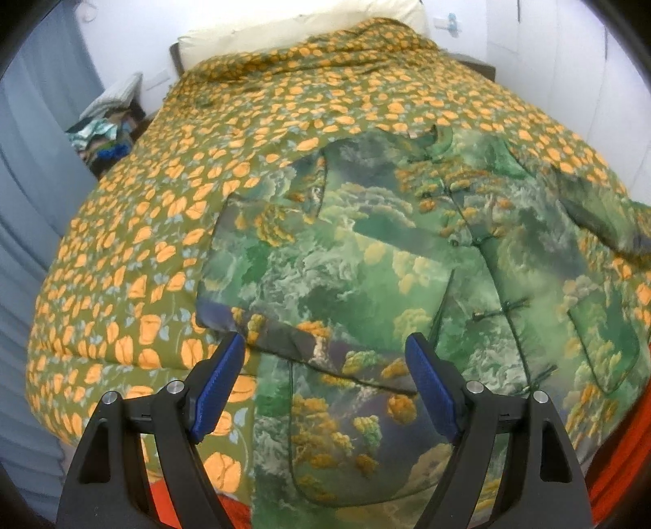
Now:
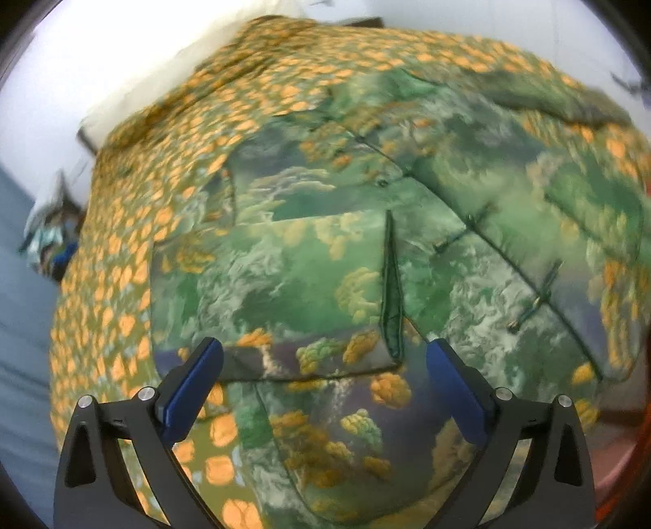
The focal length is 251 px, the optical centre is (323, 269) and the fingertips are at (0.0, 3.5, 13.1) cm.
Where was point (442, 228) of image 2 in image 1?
[483, 302]
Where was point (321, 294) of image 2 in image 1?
[382, 315]
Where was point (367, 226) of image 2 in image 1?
[434, 277]
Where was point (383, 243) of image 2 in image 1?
[442, 297]
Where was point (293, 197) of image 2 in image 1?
[376, 217]
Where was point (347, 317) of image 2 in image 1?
[398, 344]
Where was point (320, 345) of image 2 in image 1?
[368, 355]
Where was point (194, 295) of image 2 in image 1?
[262, 263]
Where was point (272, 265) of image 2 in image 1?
[346, 272]
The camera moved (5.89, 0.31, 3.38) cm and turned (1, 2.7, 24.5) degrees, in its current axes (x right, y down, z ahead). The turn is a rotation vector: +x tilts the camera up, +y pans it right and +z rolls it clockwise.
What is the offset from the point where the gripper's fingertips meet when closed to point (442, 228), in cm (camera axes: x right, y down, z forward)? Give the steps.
Match in image 1: (483, 302)
Lens distortion: too large to triangulate
Depth by eye: about 21.1 cm
Right of the camera: about 10.9 cm
Down from the camera: about -3.8 cm
From the fingertips = (right, down, depth) - fingertips = (10.9, -3.8, 21.1) - (0.0, 3.5, 13.1) = (10.9, -7.3, 8.0) cm
Between the fingers? no
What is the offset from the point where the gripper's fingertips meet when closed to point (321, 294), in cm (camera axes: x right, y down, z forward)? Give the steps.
Match in image 1: (382, 315)
Lens distortion: small
Without the rotation = (382, 315) rotated by (-1, -2.7, -24.5) degrees = (385, 293)
Disparity in x = 385 - 321 = 64 px
Pixels from centre = 385 - 323 = 62 px
Depth = (focal length * move right - pixels from centre * move ahead) / disparity = (251 * 5.89 - 62 * 3.38) / 64 = (1478.39 - 209.56) / 64 = 1268.83 / 64 = 19.8 cm
Right of the camera = (x - centre x) * depth / focal length = (321 - 323) * 19.8 / 251 = -0.2 cm
Down from the camera = (y - centre y) * depth / focal length = (294 - 269) * 19.8 / 251 = 2.0 cm
From the fingertips = (right, down, depth) - fingertips = (-0.2, 2.0, 19.8) - (0.0, 3.5, 13.1) = (-0.2, -1.5, 6.7) cm
Between the fingers? no
